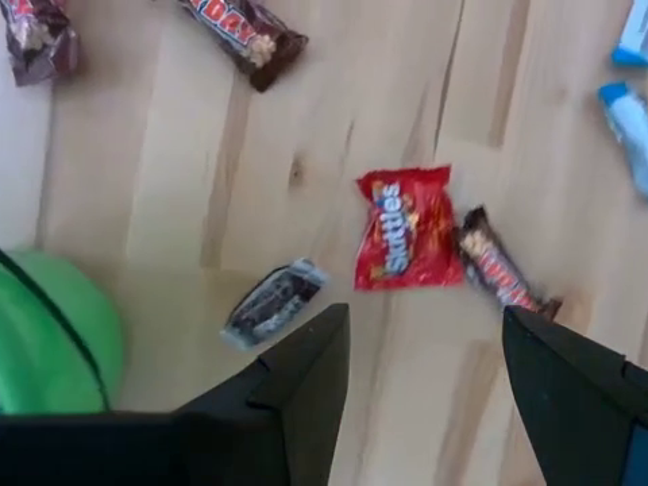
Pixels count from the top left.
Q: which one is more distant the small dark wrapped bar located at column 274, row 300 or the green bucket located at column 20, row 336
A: It's the small dark wrapped bar.
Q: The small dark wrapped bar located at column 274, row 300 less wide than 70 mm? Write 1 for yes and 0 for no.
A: 1
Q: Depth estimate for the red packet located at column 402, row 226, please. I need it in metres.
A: Around 0.265 m.
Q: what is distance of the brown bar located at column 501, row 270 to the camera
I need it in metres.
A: 0.266 m from the camera.
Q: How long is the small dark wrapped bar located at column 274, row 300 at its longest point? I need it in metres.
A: I'd put the small dark wrapped bar located at column 274, row 300 at 0.066 m.
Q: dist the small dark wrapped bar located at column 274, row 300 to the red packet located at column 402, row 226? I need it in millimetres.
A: Approximately 88 mm.
